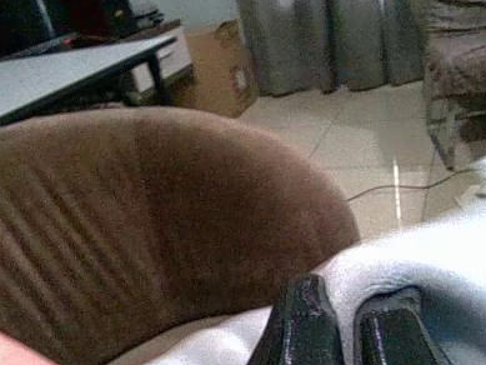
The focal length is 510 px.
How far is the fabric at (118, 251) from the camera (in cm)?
79.1
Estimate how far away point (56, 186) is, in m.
0.736
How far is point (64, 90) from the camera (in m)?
1.032
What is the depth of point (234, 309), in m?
0.801
